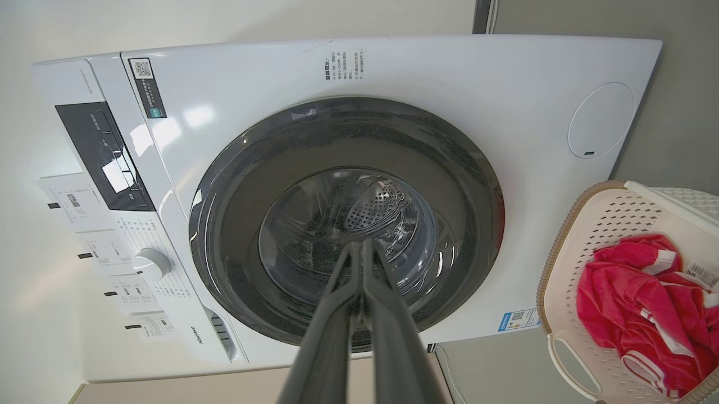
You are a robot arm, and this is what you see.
how far away is the point at [218, 150] from the camera in this shot
(in m)
About 0.361 m from the camera.
Find the distance between the point at [288, 226] and the camera. (in m)
Looks like 0.450 m.
Tell me the distance from the viewpoint to the point at [628, 240]. (in m)
Approximately 0.381 m.
Distance of the point at [289, 210] from the lens, in m?
Roughly 0.434 m from the viewpoint.
